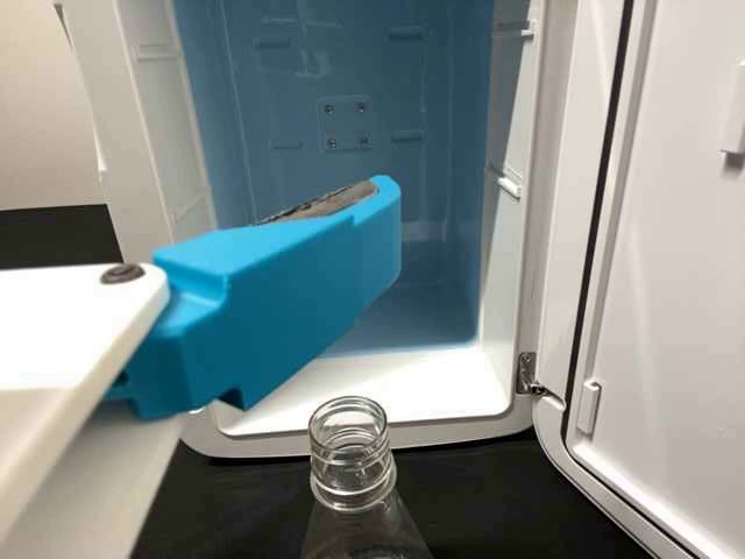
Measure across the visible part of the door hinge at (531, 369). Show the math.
Real span ≈ 2.7 cm
Edge pixels: (531, 352), (531, 393)
Span in the image = 393 - 352 = 41 px
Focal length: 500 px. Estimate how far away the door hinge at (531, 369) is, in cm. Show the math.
Depth = focal length · real span / span in the image = 500 · 2.7 / 41 = 32.9 cm
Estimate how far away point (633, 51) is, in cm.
22.0
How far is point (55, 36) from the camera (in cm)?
89.8
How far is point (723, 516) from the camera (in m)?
0.228
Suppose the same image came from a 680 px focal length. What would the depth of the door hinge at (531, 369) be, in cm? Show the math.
Depth = focal length · real span / span in the image = 680 · 2.7 / 41 = 44.8 cm
